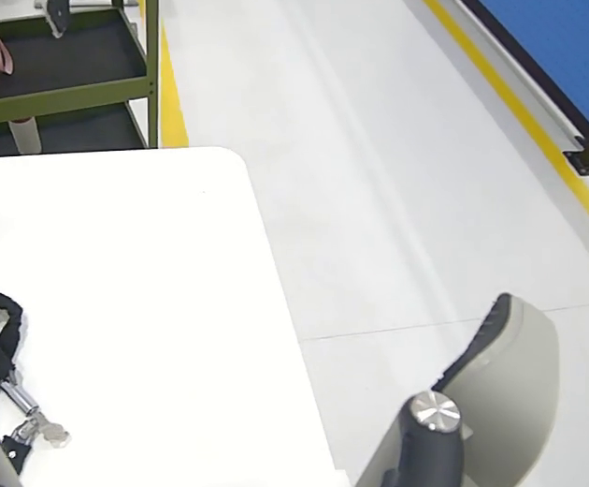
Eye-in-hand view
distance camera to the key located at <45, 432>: 1.5 feet
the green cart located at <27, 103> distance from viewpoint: 3.1 feet
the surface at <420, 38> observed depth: 8.0 feet
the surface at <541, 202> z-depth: 6.2 feet
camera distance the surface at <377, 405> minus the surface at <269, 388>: 2.2 feet
